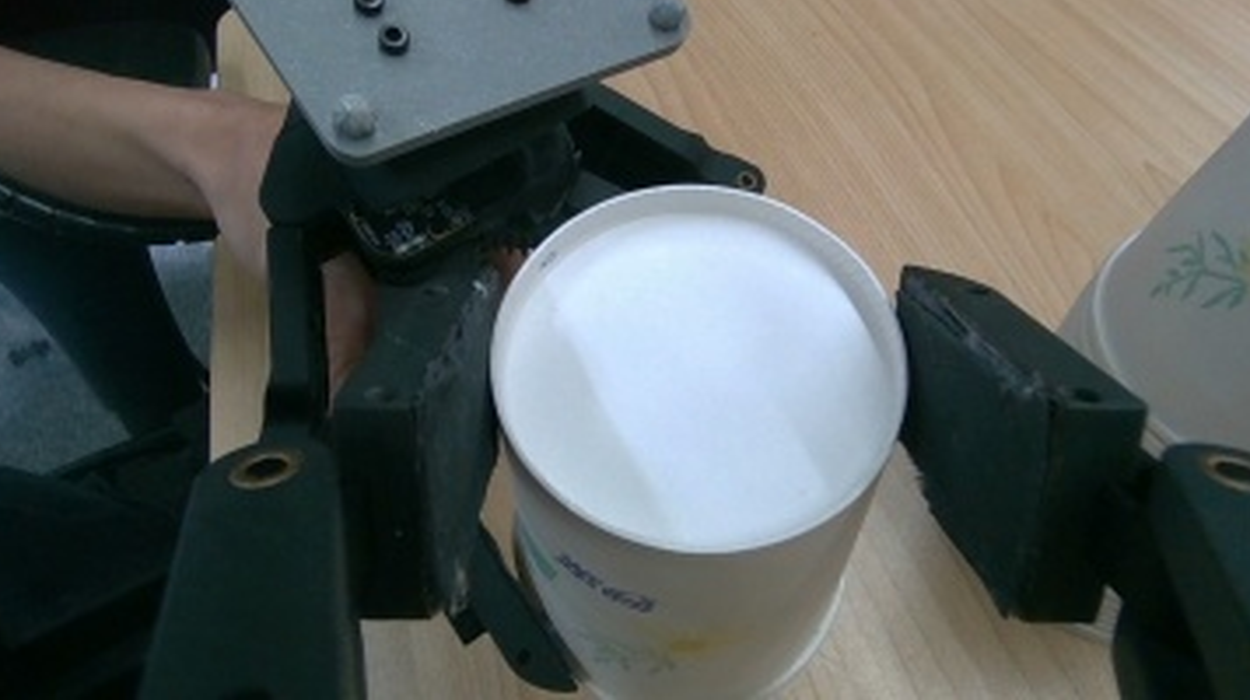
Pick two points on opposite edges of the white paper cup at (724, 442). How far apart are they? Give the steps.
Physical span: about 4.3 cm
Edge pixels: (509, 442), (891, 442)
Apparent span = 891 - 509 = 382 px
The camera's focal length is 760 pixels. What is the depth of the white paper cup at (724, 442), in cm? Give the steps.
Distance = focal length * physical span / apparent span = 760 * 4.3 / 382 = 8.6 cm
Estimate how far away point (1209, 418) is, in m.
0.14
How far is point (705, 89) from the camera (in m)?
0.37
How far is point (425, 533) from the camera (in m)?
0.07
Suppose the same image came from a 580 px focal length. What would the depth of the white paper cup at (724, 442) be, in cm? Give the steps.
Distance = focal length * physical span / apparent span = 580 * 4.3 / 382 = 6.5 cm
